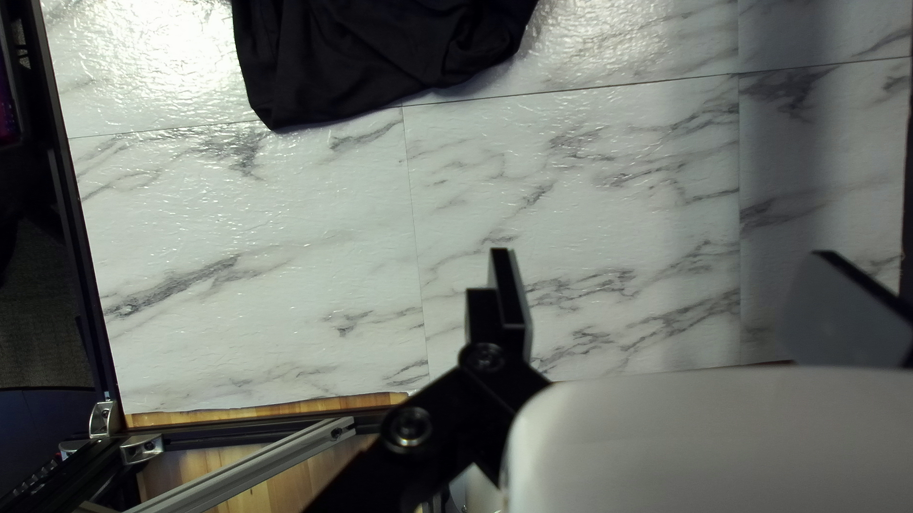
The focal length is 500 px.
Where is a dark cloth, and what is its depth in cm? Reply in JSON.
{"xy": [337, 56], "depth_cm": 43.6}
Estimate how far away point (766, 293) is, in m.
0.48
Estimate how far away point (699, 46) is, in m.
0.45
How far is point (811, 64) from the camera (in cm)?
45.1
